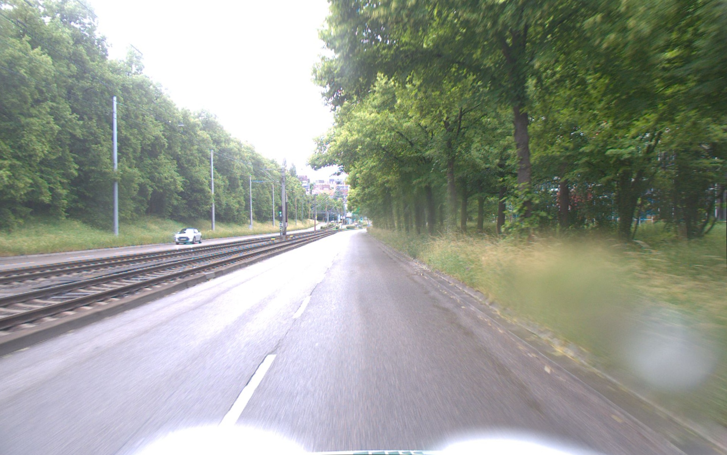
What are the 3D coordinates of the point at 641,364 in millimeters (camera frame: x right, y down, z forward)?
(2430, 1195, 5464)

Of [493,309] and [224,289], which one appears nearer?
[493,309]

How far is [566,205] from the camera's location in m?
30.9

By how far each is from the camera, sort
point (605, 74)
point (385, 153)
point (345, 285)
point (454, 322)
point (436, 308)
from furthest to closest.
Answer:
point (385, 153), point (345, 285), point (605, 74), point (436, 308), point (454, 322)

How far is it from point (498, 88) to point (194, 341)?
28.1ft

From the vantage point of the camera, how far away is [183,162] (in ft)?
249

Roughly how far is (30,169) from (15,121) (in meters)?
4.19

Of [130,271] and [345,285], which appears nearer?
[345,285]

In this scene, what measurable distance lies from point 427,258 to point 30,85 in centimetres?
2772

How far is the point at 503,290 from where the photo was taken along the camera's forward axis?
9073mm

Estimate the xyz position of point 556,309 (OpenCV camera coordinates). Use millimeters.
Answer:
(2473, 1075, 8078)

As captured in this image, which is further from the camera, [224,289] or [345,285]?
[345,285]

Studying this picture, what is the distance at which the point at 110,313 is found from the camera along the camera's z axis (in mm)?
10082

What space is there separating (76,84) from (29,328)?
44.4 metres

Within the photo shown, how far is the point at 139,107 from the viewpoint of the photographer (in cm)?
6281

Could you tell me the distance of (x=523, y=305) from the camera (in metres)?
9.18

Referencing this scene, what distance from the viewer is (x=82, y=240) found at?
40866 millimetres

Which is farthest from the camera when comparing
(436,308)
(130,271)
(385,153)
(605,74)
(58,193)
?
(58,193)

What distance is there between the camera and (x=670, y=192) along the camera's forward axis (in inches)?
991

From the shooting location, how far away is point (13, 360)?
22.5ft

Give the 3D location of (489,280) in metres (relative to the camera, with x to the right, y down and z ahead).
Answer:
(2.39, 1.08, 12.24)

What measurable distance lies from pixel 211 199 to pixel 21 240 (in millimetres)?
45238

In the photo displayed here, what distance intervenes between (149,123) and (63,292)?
48.4m
